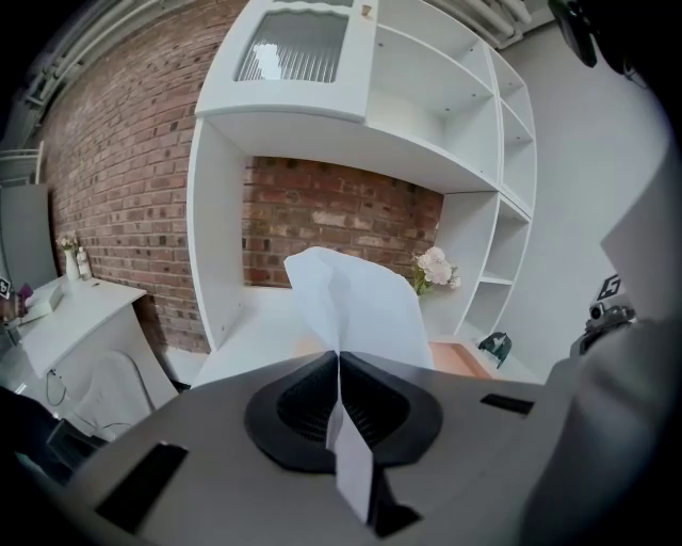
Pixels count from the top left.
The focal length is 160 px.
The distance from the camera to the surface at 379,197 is 56 cm.
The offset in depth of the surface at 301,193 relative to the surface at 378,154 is 19 cm.
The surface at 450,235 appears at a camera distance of 50 cm.
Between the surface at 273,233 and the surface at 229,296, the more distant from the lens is the surface at 273,233.
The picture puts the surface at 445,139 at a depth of 44 cm.
